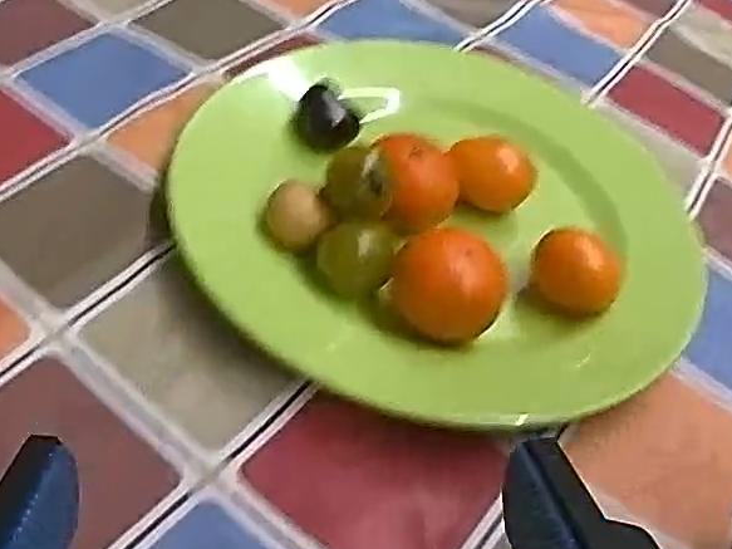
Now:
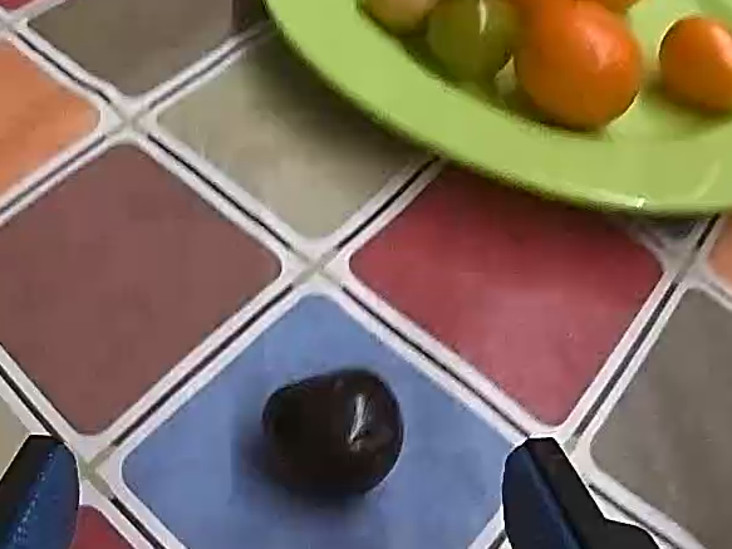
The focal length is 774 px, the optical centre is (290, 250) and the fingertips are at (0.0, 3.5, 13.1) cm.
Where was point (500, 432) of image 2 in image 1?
out of view
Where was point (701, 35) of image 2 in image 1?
[567, 246]
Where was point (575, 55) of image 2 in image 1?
[443, 284]
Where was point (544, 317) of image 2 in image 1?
[403, 520]
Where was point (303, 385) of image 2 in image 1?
out of view
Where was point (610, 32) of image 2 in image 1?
[477, 260]
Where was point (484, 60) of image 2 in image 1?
[366, 280]
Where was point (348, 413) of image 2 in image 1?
out of view
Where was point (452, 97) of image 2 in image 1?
[334, 318]
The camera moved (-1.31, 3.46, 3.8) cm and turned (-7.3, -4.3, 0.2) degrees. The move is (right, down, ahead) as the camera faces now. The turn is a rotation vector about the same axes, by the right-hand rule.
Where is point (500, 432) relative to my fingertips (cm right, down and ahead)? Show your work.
Match in image 1: out of view, so can't triangulate
Depth: about 16.8 cm
Right of the camera: about 4.8 cm
Down from the camera: about 4.1 cm
From the fingertips = (right, down, depth) - fingertips = (4.8, 4.1, 16.8) - (0.0, 3.5, 13.1) = (4.8, 0.6, 3.7) cm
Would the fingertips close on that exact spot? no
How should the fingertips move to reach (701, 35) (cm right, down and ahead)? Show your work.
Match in image 1: (567, 246)
Lens distortion: too large to triangulate
Depth: about 21.6 cm
Right of the camera: about 13.2 cm
Down from the camera: about -6.9 cm
From the fingertips = (right, down, depth) - fingertips = (13.2, -6.9, 21.6) - (0.0, 3.5, 13.1) = (13.2, -10.4, 8.5) cm
Would the fingertips close on that exact spot? no
